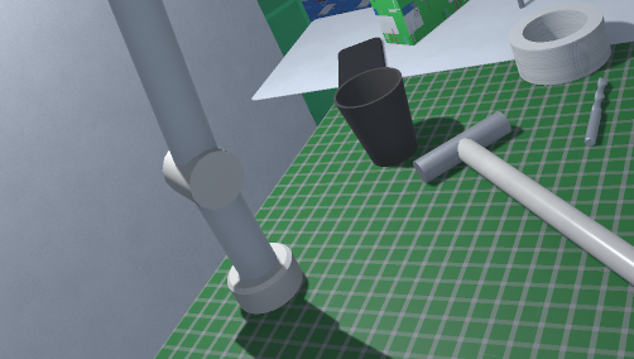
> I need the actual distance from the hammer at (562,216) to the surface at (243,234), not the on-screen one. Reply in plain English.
They're about 28.6 centimetres apart.
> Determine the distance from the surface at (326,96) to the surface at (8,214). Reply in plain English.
Best guess: 153.2 centimetres.
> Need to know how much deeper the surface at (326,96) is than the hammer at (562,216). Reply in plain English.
Around 179.6 centimetres deeper.
